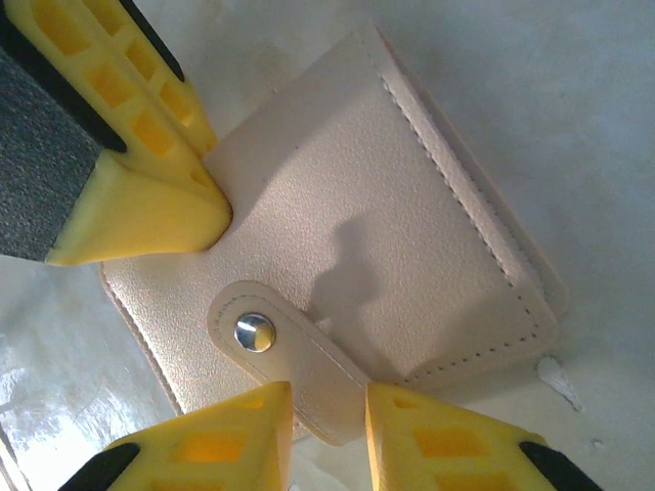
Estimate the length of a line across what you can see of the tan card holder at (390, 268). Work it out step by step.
Real size ≈ 10.5 cm
Opposite edges: (168, 390), (479, 167)
Apparent size = √((479 − 168)² + (390 − 167)²) = 383 px
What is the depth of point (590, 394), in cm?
8.2
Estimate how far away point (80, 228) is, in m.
0.080
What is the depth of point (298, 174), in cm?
8.9
